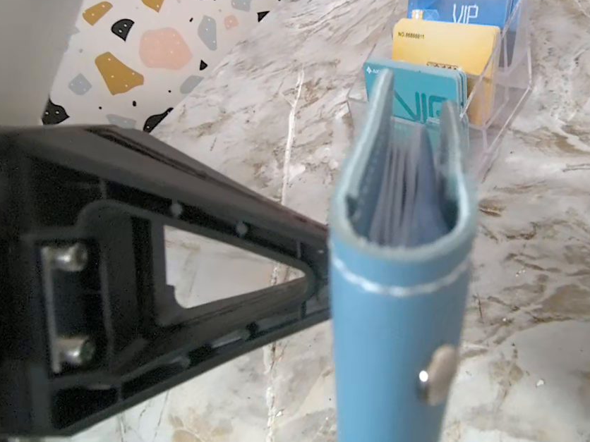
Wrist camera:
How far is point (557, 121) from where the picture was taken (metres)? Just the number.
0.286
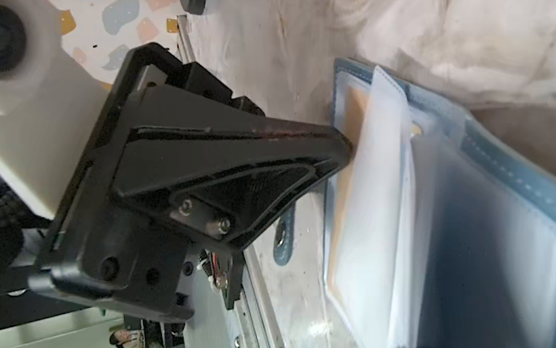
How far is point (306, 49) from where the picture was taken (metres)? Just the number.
0.236
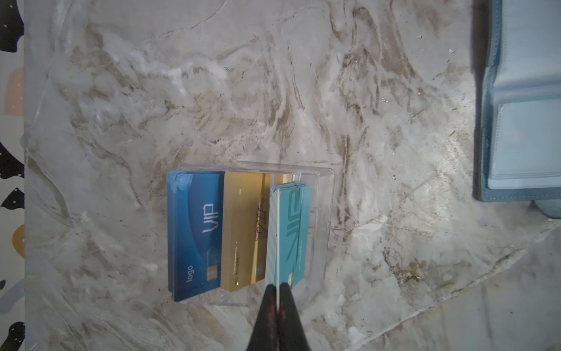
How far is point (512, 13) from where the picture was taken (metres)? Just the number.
0.145
